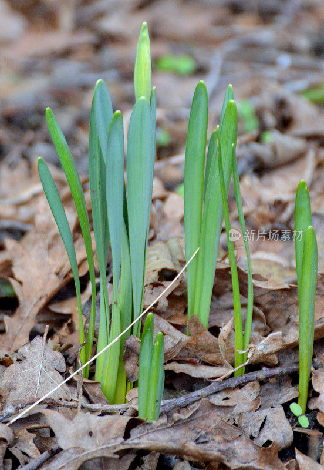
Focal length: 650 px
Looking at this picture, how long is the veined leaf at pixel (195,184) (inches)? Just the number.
5.1
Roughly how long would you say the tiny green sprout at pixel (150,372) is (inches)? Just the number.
2.1
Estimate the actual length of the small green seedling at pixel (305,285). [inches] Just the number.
4.8
